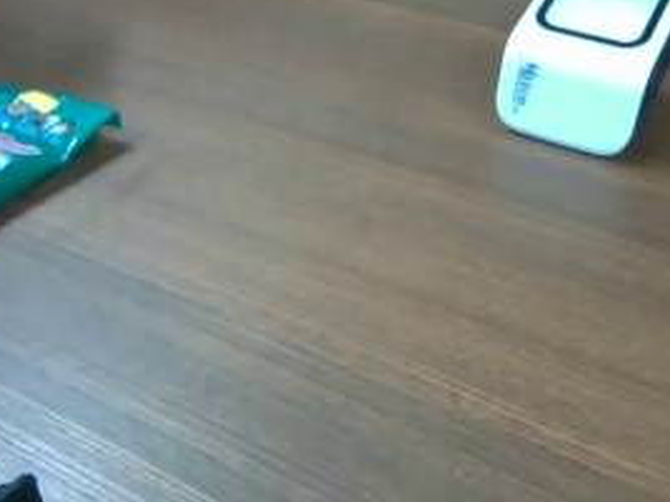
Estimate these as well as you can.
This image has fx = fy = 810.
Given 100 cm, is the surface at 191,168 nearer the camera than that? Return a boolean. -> true
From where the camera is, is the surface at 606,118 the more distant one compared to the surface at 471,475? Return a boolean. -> true
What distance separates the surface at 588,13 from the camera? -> 48.2 cm
